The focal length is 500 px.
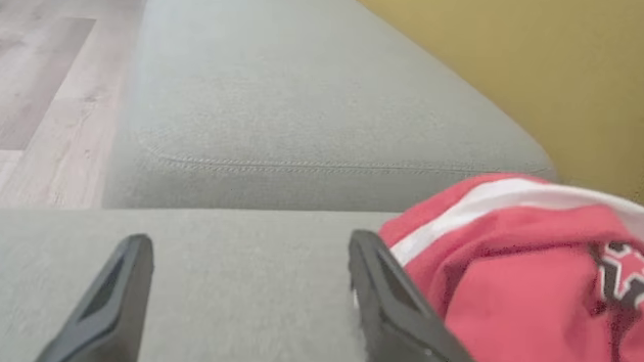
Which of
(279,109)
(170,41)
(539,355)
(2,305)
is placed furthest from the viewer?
(170,41)

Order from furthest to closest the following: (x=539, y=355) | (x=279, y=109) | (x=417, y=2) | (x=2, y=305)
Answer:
(x=417, y=2), (x=279, y=109), (x=2, y=305), (x=539, y=355)

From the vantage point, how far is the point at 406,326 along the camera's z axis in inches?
3.24

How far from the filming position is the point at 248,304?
0.293 meters

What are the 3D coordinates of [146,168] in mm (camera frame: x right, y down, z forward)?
(-189, -14, 524)

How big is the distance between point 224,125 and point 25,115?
3.116 feet

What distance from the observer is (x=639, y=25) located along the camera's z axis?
63.4cm

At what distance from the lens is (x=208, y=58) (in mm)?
720

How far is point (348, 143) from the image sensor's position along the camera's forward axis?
58.9 centimetres

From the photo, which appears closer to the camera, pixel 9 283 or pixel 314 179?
pixel 9 283

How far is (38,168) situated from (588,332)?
43.86 inches

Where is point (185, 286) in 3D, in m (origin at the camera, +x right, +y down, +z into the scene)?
(-0.084, 0.065, 0.298)

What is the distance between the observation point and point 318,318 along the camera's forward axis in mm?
293

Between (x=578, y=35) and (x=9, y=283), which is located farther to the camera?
(x=578, y=35)

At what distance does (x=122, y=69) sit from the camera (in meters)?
1.623

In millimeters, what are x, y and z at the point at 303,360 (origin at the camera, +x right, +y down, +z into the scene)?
(-10, 96, 263)

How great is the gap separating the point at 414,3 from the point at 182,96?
2.433 feet

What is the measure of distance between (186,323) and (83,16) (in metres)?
2.206

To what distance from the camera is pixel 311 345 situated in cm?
27.3

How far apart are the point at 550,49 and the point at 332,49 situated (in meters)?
0.311

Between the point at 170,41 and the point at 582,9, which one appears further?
the point at 170,41

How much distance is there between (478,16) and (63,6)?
6.531 ft

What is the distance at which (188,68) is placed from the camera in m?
0.685
